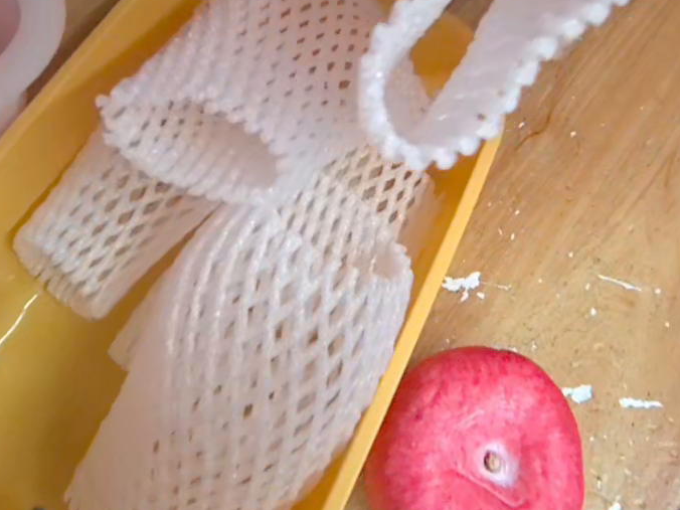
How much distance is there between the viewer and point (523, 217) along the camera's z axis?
372mm

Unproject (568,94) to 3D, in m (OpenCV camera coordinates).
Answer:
(0.143, -0.095, 0.409)

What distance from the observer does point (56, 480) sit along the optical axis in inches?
11.29

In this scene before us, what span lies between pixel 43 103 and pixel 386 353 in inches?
6.20

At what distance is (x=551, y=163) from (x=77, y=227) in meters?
0.26

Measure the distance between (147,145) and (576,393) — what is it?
0.23m

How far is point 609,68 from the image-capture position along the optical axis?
1.373 ft

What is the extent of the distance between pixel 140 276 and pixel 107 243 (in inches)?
0.77

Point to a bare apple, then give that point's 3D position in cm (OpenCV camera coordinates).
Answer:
[473, 471], at (4.8, 7.1, 25.2)

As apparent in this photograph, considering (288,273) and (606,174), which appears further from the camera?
(606,174)

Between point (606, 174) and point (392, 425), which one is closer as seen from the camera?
point (392, 425)

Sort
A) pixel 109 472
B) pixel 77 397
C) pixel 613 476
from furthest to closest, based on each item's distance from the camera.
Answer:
1. pixel 613 476
2. pixel 77 397
3. pixel 109 472

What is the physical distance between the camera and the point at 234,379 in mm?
232

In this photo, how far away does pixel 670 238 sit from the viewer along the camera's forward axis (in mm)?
372

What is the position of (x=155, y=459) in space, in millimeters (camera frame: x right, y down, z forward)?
(-62, 63, 240)

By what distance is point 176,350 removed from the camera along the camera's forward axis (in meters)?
0.24

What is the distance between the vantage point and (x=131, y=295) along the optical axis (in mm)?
301

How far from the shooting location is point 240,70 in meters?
0.24
